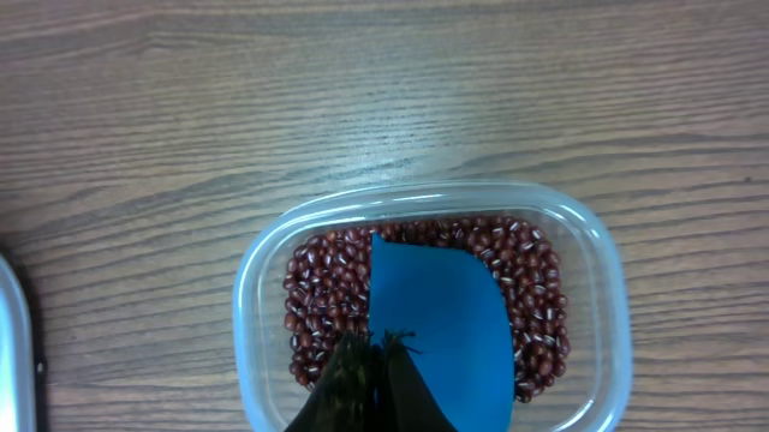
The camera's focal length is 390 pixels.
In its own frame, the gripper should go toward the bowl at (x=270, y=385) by 0.048 m to the left and 0.067 m down.
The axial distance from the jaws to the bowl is 0.050 m.
